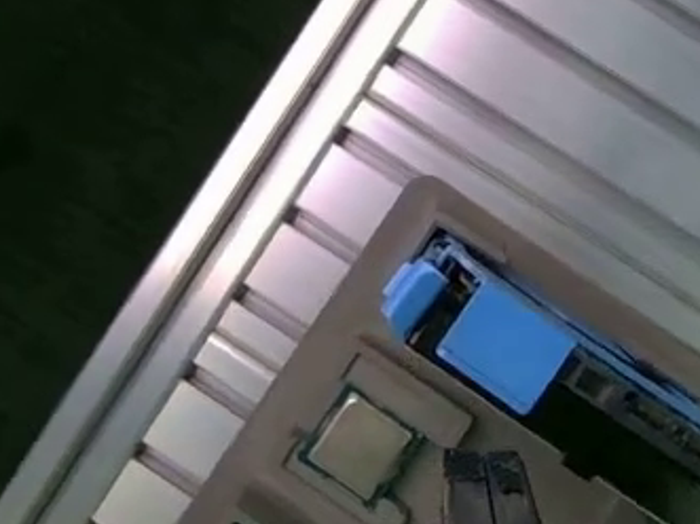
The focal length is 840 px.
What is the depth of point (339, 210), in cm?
35.5
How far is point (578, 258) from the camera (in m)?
0.351
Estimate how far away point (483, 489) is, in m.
0.146
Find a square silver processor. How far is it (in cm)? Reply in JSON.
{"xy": [360, 444], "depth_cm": 33.1}
